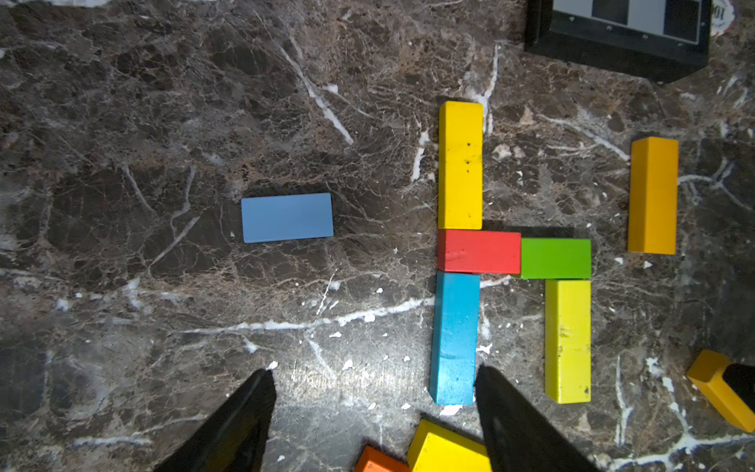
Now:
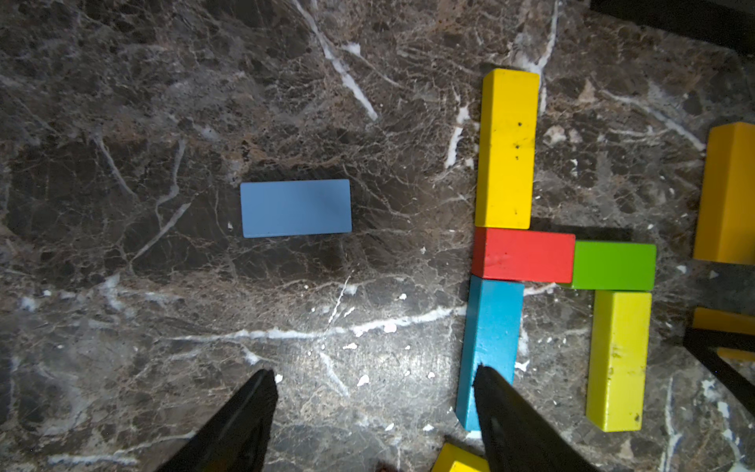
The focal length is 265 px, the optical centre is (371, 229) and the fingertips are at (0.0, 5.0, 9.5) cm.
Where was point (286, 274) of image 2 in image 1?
[280, 274]
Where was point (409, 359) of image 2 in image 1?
[386, 345]
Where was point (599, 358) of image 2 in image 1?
[551, 339]
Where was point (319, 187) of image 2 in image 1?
[306, 200]
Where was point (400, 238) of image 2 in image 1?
[376, 241]
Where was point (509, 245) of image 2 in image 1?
[465, 243]
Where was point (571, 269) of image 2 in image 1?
[519, 262]
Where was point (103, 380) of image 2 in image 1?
[123, 369]
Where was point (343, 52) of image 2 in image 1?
[324, 91]
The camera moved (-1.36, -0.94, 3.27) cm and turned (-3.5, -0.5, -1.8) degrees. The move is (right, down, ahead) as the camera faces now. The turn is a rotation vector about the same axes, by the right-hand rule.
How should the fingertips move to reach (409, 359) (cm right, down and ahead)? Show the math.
In image 1: (386, 345)
Lens distortion: small
Without the rotation = (386, 345) rotated by (3.5, 0.5, 1.8) degrees = (385, 327)
Shift in y = 327 - 359 = -32 px
Pixels from centre = 327 - 229 = 98 px
Depth = (focal length * move down - pixels from centre * move ahead) / shift = (265 * (-0.94) - 98 * 3.27) / (-32) = (-249.1 - 320.46) / (-32) = -569.56 / (-32) = 17.8 cm
Right of the camera ≈ 2.5 cm
Down from the camera ≈ 8.2 cm
From the fingertips = (right, down, depth) - fingertips = (2.5, 8.2, 17.8) - (0.0, 5.0, 9.5) = (2.5, 3.2, 8.3) cm
Between the fingers? no
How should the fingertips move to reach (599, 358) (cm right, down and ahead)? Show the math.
In image 1: (551, 339)
Lens distortion: small
Without the rotation = (551, 339) rotated by (3.5, 0.5, 1.8) degrees = (547, 327)
Shift in x = 547 - 599 = -52 px
Pixels from centre = 547 - 371 = 176 px
Depth = (focal length * move right - pixels from centre * move ahead) / shift = (265 * (-1.36) - 176 * 3.27) / (-52) = (-360.4 - 575.52) / (-52) = -935.92 / (-52) = 18.0 cm
Right of the camera ≈ 15.5 cm
Down from the camera ≈ 8.2 cm
From the fingertips = (right, down, depth) - fingertips = (15.5, 8.2, 18.0) - (0.0, 5.0, 9.5) = (15.5, 3.2, 8.5) cm
Between the fingers? no
